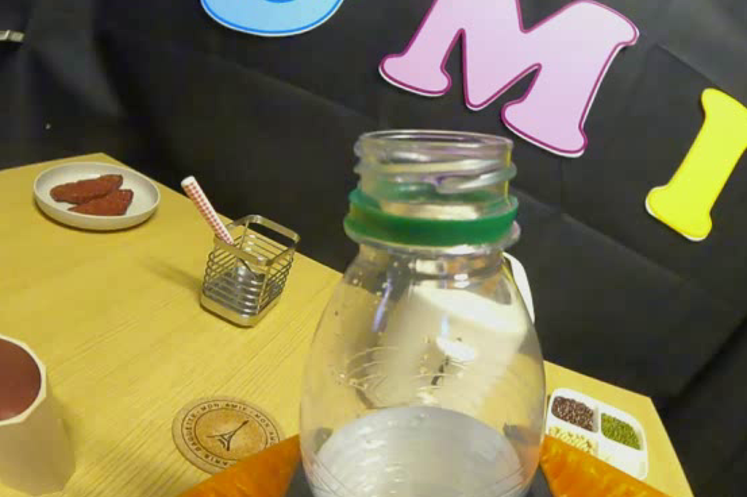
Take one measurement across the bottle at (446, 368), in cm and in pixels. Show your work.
Real size ~ 5.2 cm
Opposite edges: (307, 368), (542, 368)
Apparent size = 542 - 307 = 235 px
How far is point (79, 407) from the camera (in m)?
0.256
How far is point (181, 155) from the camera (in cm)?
74.1
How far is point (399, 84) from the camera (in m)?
0.661
